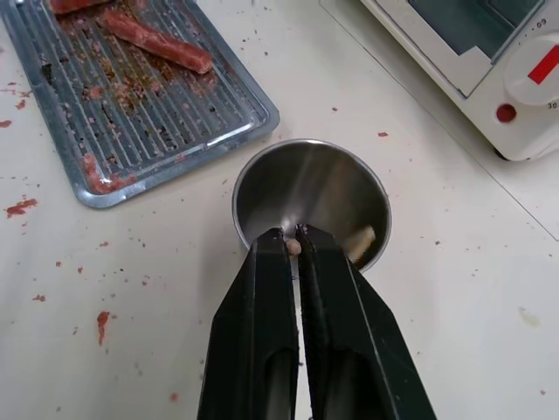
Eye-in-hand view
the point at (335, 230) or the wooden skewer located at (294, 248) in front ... wooden skewer located at (294, 248)
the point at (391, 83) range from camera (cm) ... 30.8
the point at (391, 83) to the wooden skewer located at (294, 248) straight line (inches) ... 10.6
